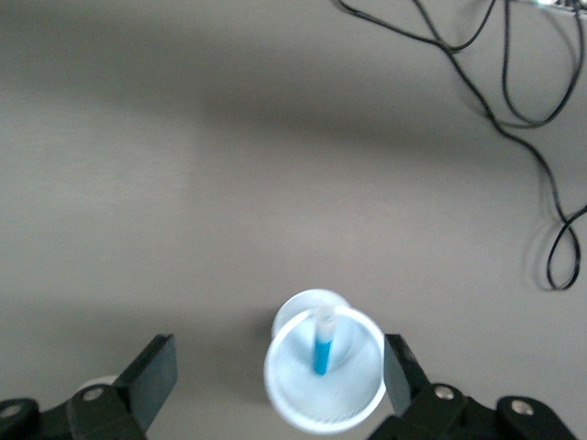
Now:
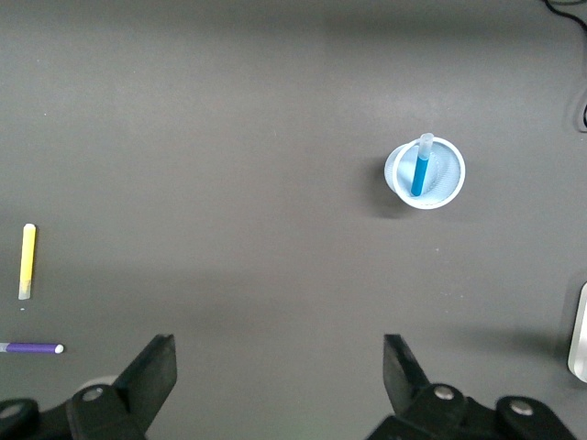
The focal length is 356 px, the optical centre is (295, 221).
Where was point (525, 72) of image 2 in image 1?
[470, 203]
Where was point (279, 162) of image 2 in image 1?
[107, 306]
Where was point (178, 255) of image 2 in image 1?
out of view
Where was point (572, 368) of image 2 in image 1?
out of view
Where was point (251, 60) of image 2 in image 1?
[82, 145]
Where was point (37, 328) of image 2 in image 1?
out of view
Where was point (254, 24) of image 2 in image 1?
[94, 95]
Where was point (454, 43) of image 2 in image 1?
[379, 155]
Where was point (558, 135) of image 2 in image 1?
[516, 290]
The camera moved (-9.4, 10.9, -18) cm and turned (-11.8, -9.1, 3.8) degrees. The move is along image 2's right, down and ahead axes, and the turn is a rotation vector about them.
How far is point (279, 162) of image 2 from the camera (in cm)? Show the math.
In image 1: (107, 306)
Lens distortion: small
With the camera's turn undone = (107, 306) rotated by (11.8, 9.1, -3.8) degrees = (182, 237)
Parallax in x = 182 - 279 = -97 px
Pixels from centre = 182 - 295 = -113 px
Depth = (focal length * move right - pixels from centre * move ahead) / parallax = (356 * (-9.4) - (-113) * (-18)) / (-97) = (-3346.4 - 2034) / (-97) = -5380.4 / (-97) = 55.5 cm
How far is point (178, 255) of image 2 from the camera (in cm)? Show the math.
In image 1: out of view, so can't triangulate
Estimated depth: about 58.1 cm
